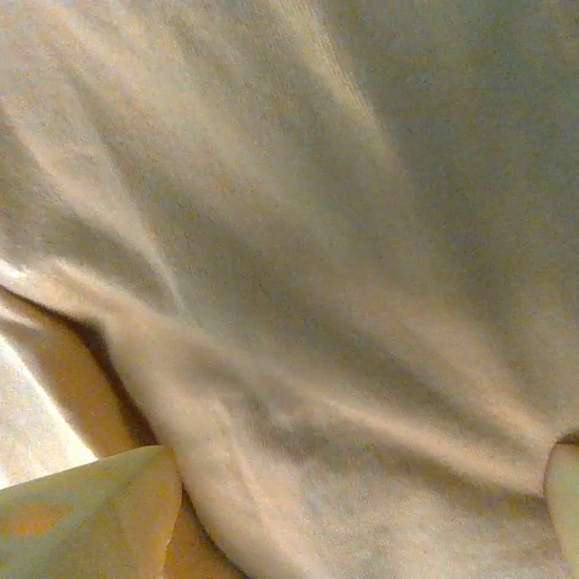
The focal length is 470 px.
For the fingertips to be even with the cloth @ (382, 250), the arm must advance 1.0 centimeters.
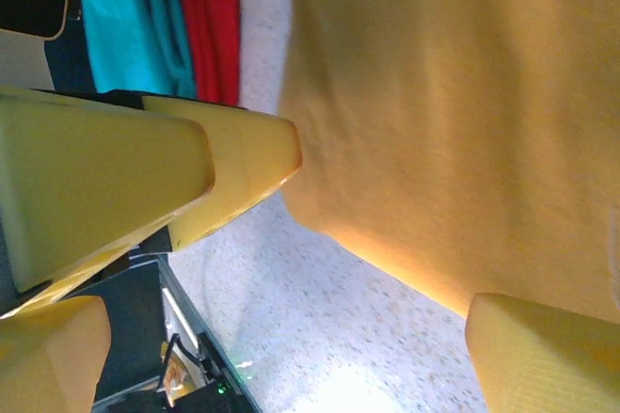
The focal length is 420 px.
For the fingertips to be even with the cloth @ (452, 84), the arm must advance 9.2 centimeters.
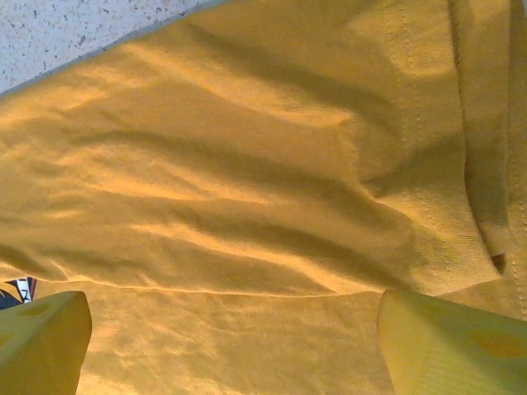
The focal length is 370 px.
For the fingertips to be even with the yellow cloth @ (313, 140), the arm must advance 9.7 centimeters.
